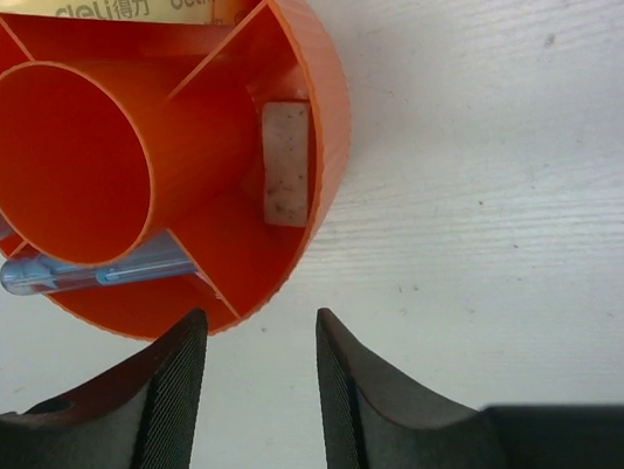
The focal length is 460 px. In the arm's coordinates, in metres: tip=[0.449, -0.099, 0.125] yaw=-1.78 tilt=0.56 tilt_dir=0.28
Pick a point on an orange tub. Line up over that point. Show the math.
Orange tub: pixel (321, 107)
Where the gripper would land: (321, 237)
Gap right in the picture ≈ 0.015 m
Gap up in the picture ≈ 0.070 m
Picture right, in the arm's axes = (cos(yaw), sin(yaw)) = (cos(-1.78), sin(-1.78)) = (-0.208, -0.978)
Picture up, in the arm's axes = (-sin(yaw), cos(yaw)) = (0.978, -0.208)
Move = gap right × picture right + gap up × picture up = 0.015 × (-0.208, -0.978) + 0.070 × (0.978, -0.208) = (0.065, -0.029) m
Goal = tip + move = (0.449, -0.099) + (0.065, -0.029) = (0.514, -0.128) m
Distance to move = √(0.065² + (-0.029)²) = 0.071 m
Lined up before moving (within 0.02 m)? 0.071 ≥ 0.02, so no
